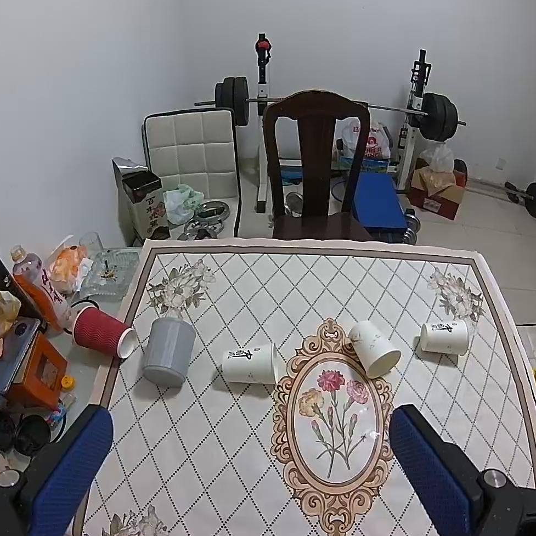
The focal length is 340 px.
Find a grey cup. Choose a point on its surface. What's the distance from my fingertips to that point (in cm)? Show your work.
Where the fingertips would meet: at (247, 395), depth ≈ 13.1 cm
Grey cup: at (165, 362), depth ≈ 54.1 cm
Forward = object depth - fingertip depth = 54.1 - 13.1 = 41.0 cm
Right of the fingertips ≈ -13.6 cm
Down from the fingertips ≈ 5.6 cm
Total distance = √(forward² + right² + down²) = √(41.0² + (-13.6)² + 5.6²) = 43.6 cm
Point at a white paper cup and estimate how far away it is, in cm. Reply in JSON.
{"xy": [378, 355], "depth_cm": 53.3}
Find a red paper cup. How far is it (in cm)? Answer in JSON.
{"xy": [98, 330], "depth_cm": 59.3}
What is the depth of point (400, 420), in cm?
10.9
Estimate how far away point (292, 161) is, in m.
2.28
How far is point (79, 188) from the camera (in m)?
0.90
